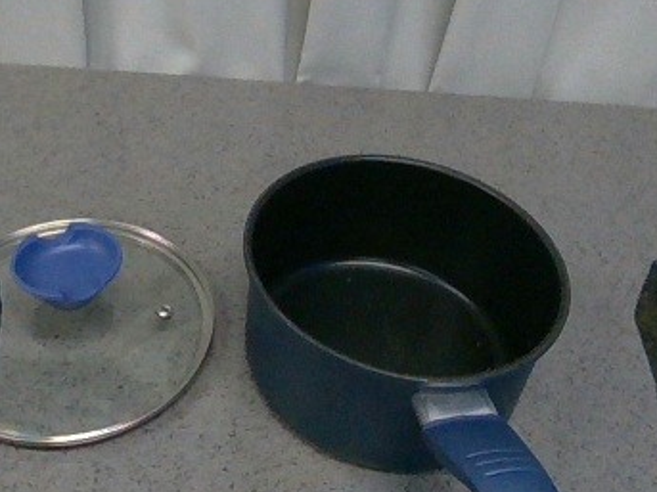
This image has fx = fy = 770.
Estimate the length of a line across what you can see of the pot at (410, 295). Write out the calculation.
True span ≈ 13.9 cm
Edge pixels: (264, 399), (532, 365)
Span in pixels = √((532 - 264)² + (399 - 365)²) = 270 px
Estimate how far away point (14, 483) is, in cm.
37.0
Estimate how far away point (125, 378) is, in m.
0.426
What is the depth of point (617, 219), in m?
0.581
